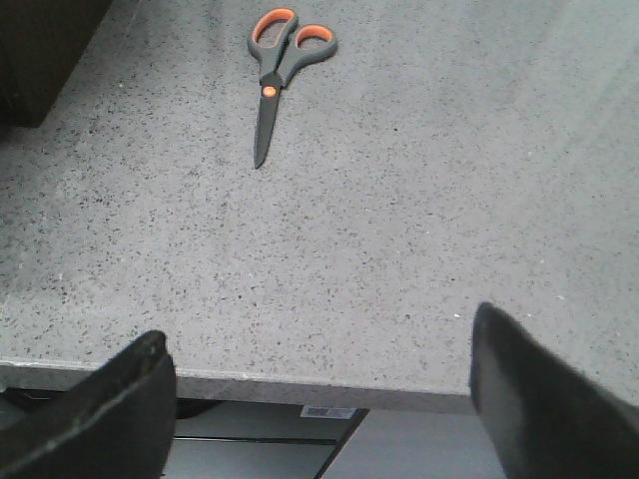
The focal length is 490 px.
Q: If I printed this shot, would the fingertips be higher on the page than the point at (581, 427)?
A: Yes
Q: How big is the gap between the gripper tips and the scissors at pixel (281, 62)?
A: Approximately 14.2 inches
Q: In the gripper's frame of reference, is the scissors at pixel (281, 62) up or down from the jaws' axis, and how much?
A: Up: 2.2 inches
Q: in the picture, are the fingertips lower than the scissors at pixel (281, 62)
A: Yes
